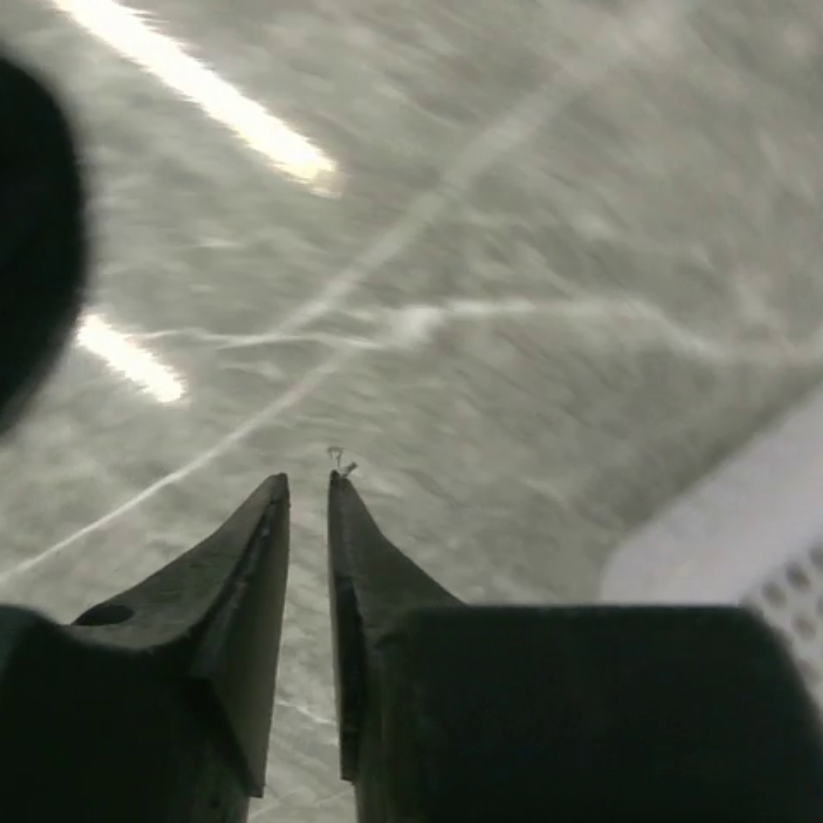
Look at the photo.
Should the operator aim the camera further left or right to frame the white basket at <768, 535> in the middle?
right
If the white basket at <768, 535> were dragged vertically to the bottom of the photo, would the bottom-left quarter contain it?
no
